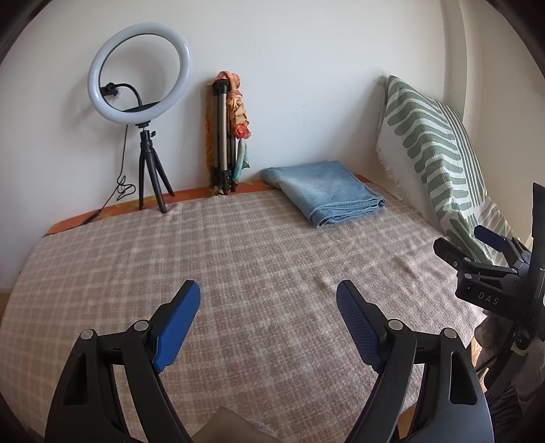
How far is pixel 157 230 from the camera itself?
416 millimetres

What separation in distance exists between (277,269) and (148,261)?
23.4cm

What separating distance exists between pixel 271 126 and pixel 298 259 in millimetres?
401

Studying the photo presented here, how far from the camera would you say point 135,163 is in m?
0.488

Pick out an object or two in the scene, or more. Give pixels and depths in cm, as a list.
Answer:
- colourful scarf [238, 113]: 44.9 cm
- small tripod [148, 158]: 42.3 cm
- checked bedspread [238, 266]: 34.4 cm
- light blue denim pants [324, 195]: 49.7 cm

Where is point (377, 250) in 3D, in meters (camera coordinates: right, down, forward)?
(0.222, 0.051, 0.386)

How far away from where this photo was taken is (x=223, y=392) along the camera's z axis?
0.579 ft

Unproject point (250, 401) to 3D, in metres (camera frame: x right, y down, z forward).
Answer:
(-0.020, 0.193, 0.170)

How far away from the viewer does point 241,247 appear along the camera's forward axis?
38.4cm

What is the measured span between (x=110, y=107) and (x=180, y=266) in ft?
1.284

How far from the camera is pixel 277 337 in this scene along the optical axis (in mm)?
241

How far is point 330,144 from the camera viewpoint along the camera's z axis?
0.649 metres

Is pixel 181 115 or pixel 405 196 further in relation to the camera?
pixel 405 196

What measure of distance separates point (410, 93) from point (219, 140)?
0.652 m

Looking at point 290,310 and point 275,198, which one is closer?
point 290,310

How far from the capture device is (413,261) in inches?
13.83

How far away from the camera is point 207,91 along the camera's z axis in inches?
17.59

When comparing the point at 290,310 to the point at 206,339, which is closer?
the point at 206,339
